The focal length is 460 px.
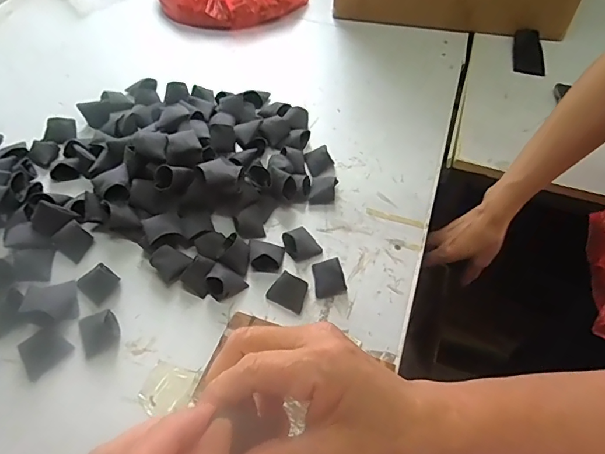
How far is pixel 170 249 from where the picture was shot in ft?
1.75

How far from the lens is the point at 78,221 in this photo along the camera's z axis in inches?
22.25

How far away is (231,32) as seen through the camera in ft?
2.87

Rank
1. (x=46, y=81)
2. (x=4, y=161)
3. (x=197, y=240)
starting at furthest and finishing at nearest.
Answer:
(x=46, y=81), (x=4, y=161), (x=197, y=240)

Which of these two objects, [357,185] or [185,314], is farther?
[357,185]

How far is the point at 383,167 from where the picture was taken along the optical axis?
661 mm

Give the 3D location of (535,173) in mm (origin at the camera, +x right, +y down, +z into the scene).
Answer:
(279, -64, 543)

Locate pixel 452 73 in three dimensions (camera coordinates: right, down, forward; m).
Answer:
(0.267, -0.273, 0.815)

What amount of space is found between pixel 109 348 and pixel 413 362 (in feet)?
1.49

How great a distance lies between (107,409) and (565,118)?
571 mm

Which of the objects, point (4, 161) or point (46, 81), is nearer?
point (4, 161)

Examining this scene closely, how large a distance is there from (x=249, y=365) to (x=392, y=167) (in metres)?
0.50

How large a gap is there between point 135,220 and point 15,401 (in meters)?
0.22

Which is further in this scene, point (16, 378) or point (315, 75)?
point (315, 75)

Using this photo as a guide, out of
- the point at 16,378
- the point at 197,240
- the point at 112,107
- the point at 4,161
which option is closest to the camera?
the point at 16,378

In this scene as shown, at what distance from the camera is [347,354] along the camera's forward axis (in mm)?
213

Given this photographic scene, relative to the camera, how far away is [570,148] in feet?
1.74

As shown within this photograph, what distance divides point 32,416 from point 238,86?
55.9 cm

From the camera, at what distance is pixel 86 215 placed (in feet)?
1.86

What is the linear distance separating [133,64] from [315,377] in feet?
2.53

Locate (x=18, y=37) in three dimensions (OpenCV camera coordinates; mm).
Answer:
(-503, -336, 839)

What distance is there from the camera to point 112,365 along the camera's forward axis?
475mm

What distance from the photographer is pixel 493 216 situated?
0.57 meters
